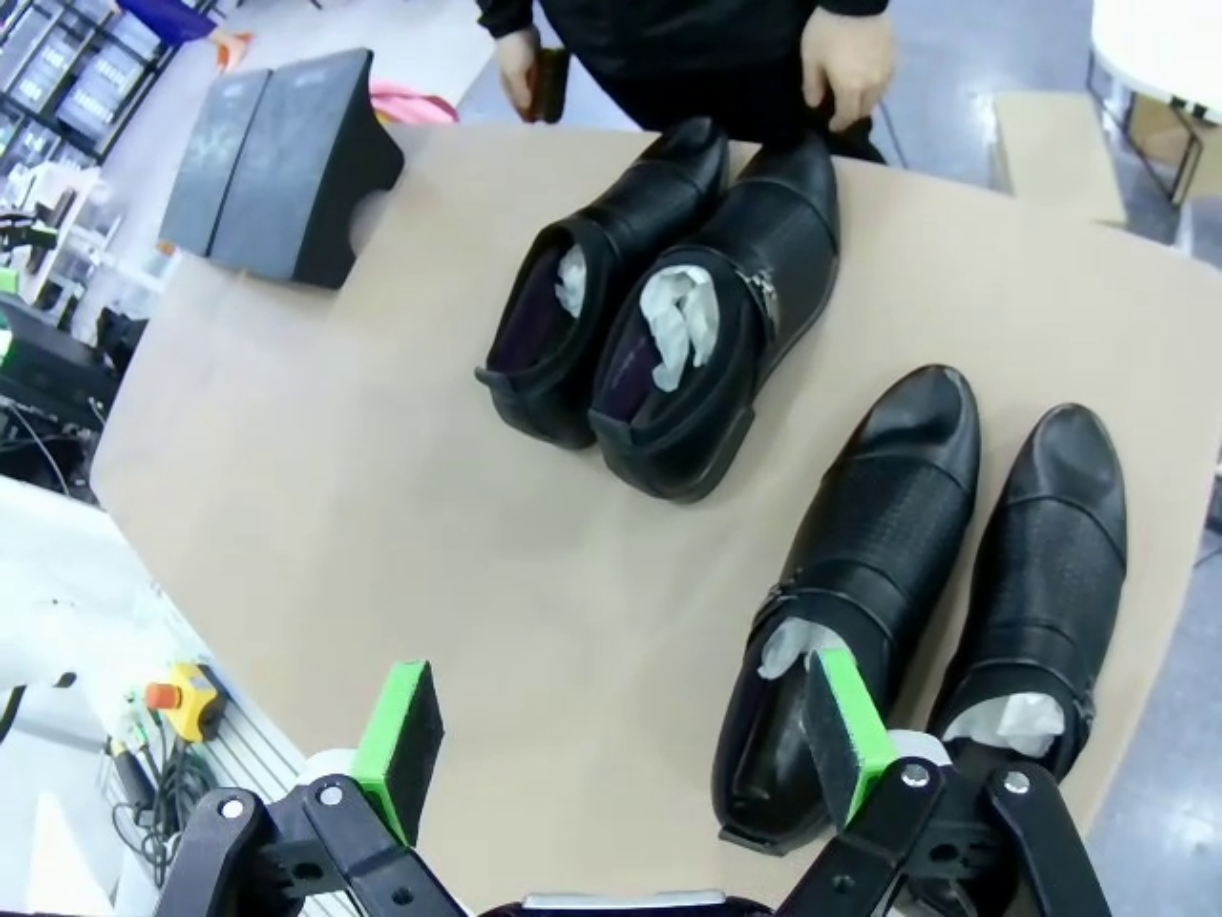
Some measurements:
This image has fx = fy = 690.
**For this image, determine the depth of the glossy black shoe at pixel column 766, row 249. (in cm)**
37.2cm

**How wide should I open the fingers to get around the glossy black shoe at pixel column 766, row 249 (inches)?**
3.5in

